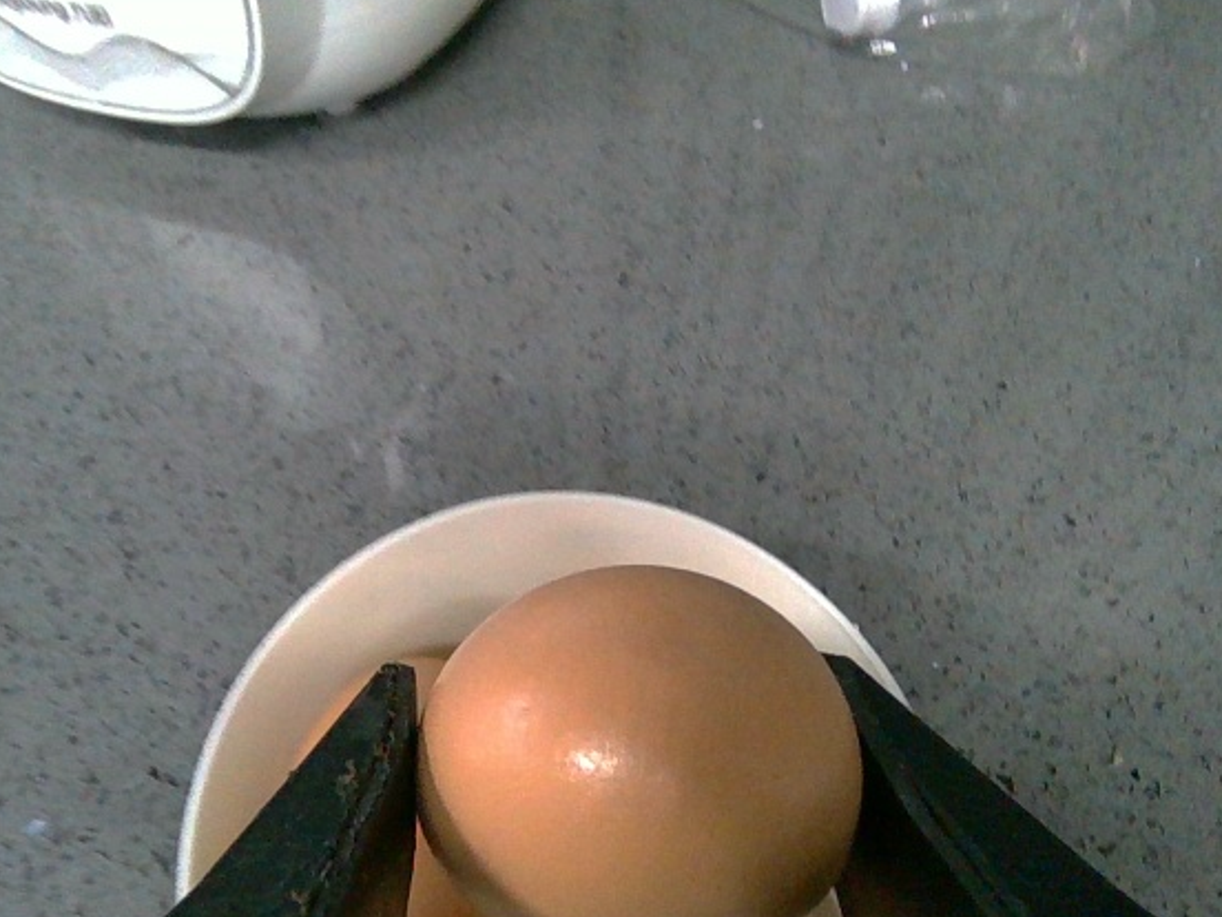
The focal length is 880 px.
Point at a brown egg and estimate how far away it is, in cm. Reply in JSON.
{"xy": [643, 763], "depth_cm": 7.6}
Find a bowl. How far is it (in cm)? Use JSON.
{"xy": [406, 596], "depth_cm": 16.4}
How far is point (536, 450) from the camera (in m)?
0.231
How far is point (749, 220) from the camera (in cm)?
27.6
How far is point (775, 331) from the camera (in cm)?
24.9
